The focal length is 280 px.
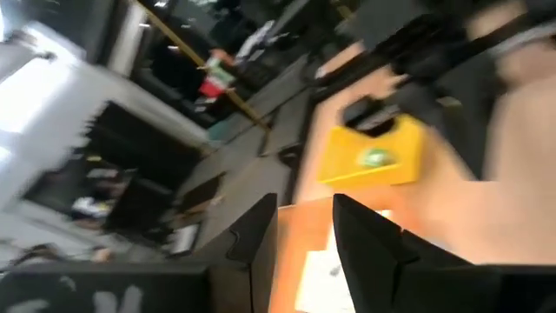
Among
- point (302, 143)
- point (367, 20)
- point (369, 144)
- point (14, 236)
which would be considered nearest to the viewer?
point (367, 20)

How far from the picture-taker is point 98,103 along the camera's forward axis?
12.260ft

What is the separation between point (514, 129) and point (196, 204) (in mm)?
3513

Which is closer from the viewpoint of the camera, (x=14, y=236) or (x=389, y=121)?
(x=389, y=121)

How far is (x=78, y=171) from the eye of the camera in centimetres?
347.6

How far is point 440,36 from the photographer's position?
0.682 ft

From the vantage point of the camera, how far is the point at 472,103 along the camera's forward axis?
0.189m

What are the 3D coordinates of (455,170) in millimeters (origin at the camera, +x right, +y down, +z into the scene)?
(210, 14, 334)

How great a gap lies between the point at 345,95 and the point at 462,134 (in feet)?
1.543

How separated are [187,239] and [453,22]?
10.917 feet

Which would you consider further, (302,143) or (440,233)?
(302,143)

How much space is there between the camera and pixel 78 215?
11.021 ft

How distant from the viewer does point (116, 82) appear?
12.759 feet

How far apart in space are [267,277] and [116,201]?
13.327ft

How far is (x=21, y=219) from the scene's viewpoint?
3.123 m

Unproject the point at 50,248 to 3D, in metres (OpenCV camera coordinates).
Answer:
(-2.632, 1.019, 3.184)

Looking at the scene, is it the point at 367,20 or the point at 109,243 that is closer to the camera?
the point at 367,20

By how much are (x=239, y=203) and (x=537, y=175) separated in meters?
2.572

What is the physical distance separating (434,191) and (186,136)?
4.217 m

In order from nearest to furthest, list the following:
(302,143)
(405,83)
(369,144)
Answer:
(405,83) < (369,144) < (302,143)

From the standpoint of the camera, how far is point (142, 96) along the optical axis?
402.9 cm

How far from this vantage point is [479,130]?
0.610ft

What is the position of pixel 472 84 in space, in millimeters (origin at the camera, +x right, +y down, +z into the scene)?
(131, -51, 190)
